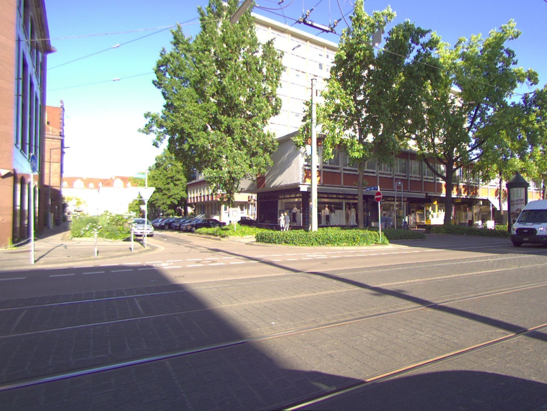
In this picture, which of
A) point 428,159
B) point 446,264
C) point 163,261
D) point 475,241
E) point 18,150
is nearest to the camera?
point 446,264

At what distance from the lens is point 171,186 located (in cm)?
7862

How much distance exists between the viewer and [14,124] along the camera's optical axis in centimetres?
1870

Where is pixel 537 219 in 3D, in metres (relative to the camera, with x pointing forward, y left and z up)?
(18.09, -14.91, -0.73)

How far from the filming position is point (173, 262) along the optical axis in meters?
12.6

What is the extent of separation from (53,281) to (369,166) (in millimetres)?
27001

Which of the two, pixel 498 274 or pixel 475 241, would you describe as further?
pixel 475 241

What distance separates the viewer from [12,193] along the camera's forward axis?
18599 mm

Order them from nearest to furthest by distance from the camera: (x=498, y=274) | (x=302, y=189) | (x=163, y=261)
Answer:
(x=498, y=274), (x=163, y=261), (x=302, y=189)

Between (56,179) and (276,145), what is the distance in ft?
174

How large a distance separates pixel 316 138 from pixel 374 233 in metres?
11.6

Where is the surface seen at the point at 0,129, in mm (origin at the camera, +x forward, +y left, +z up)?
(15336, 11703, 3114)

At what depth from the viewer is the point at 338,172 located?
95.9ft

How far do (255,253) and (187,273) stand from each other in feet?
17.5

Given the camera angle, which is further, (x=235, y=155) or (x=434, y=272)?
(x=235, y=155)

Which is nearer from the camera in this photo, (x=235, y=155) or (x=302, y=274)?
(x=302, y=274)

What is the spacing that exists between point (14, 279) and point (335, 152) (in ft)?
78.7

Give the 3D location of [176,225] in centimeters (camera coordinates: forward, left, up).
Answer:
(4276, 1197, -237)

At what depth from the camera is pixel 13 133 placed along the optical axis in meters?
18.6

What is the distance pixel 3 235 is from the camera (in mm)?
15367

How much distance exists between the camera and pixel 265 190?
3604cm

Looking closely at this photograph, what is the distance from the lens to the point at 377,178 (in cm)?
3170

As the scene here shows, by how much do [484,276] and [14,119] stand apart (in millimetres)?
22487
